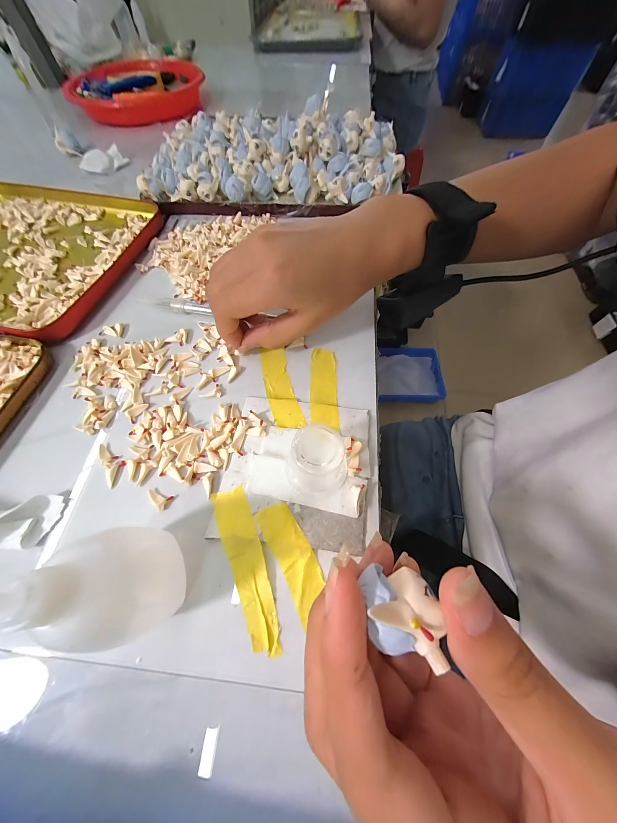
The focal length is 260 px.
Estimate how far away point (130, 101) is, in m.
0.435
